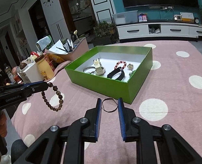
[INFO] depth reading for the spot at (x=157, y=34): 1.5 meters
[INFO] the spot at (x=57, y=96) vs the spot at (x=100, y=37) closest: The spot at (x=57, y=96)
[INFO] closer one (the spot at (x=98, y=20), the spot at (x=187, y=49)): The spot at (x=187, y=49)
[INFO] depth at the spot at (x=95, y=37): 2.0 meters
